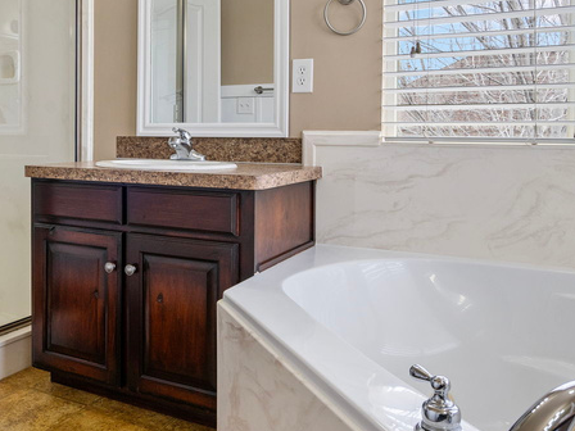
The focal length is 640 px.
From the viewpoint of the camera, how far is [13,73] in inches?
94.2

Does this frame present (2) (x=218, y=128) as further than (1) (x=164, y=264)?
Yes

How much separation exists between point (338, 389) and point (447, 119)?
4.24 ft

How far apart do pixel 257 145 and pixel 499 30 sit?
90 cm

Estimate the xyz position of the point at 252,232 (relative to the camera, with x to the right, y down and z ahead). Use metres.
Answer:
(-0.11, 0.04, 1.81)

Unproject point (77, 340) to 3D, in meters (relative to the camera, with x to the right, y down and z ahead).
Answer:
(-0.71, 0.42, 2.11)

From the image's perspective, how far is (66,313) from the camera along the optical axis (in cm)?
213

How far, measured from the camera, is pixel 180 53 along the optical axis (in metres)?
2.44

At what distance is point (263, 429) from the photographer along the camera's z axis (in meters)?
1.31

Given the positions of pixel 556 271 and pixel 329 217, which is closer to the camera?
pixel 556 271

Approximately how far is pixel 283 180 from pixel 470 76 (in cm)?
70

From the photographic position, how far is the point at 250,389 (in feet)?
4.55

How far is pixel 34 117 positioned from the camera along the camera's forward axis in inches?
98.2

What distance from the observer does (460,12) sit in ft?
6.77

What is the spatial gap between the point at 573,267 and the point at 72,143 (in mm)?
1928

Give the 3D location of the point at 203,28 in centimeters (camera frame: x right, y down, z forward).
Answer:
(-33, -72, 238)

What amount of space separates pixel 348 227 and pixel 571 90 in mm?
791

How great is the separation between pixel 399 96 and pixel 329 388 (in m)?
1.32

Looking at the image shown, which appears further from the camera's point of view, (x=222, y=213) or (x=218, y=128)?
(x=218, y=128)

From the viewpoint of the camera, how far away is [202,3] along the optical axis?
237 cm

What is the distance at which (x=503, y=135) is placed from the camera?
2.07 metres
